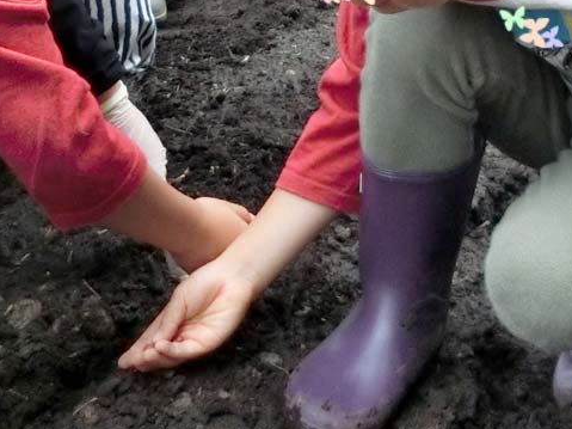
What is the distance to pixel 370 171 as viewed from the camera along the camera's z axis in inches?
62.5

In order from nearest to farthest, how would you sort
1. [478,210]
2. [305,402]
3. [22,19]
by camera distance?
[22,19] → [305,402] → [478,210]

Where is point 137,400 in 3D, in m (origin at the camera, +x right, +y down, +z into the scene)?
(-0.19, 0.24, 1.62)

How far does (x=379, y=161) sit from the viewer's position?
1.57 meters

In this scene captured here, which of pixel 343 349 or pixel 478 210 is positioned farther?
pixel 478 210

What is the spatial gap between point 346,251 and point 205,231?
0.31 metres

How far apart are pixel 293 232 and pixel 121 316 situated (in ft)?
0.88

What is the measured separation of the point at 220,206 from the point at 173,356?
0.24 m

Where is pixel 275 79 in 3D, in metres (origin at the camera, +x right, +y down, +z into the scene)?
(-0.02, -0.24, 2.27)

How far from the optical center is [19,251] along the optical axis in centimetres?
186

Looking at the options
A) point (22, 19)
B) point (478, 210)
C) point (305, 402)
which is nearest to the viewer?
point (22, 19)

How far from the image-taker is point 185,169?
2.04m

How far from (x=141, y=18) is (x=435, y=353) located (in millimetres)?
809

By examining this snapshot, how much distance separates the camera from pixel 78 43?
1861 mm

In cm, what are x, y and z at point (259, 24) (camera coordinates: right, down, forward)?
(-5, -37, 243)

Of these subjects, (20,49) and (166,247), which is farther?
(166,247)

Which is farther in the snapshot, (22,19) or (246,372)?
(246,372)

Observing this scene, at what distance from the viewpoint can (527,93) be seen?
1.56 metres

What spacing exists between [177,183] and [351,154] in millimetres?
432

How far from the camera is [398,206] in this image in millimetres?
1581

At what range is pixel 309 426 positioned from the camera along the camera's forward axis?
5.12 ft

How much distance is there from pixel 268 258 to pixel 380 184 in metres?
0.19

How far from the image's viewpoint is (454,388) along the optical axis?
1620mm
